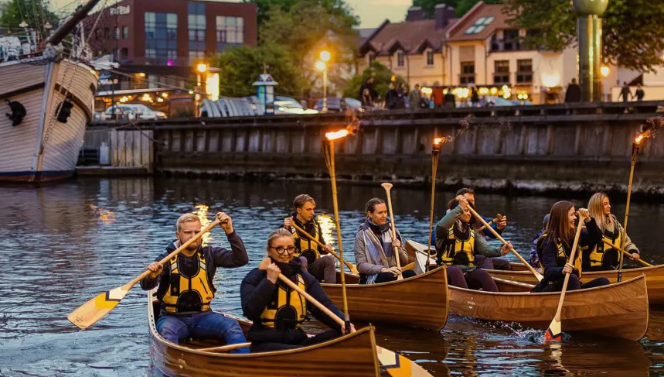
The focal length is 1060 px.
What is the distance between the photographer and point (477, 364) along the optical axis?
12478 millimetres

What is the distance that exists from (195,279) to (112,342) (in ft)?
9.36

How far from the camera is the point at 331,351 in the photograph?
9479 millimetres

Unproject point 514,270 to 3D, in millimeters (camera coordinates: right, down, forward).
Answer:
(2906, 1305, 16825)

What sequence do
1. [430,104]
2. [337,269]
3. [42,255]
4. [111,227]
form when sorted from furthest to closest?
[430,104]
[111,227]
[42,255]
[337,269]

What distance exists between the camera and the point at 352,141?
155 ft

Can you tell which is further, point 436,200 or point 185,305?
point 436,200

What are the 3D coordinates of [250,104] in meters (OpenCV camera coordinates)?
(-4.68, -4.86, 61.27)

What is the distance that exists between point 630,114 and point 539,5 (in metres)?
16.5

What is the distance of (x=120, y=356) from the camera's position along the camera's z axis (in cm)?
1305

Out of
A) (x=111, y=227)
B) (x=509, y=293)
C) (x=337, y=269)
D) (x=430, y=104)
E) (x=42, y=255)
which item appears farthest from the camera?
(x=430, y=104)

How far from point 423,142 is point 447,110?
1.97 metres

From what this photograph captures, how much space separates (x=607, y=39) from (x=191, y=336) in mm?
40847

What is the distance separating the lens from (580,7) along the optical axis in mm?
35674

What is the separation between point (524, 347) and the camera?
13.3 metres

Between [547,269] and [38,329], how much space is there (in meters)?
7.06

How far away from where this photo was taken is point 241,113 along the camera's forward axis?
6109 cm

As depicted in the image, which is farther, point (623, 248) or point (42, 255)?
point (42, 255)

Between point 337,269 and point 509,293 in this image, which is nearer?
point 509,293

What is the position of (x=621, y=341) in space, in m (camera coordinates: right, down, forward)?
(3.68, 1.94, 13.39)

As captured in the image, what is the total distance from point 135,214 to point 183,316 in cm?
2226

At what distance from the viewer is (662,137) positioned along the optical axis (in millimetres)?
35218

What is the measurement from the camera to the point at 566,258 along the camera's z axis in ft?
45.5
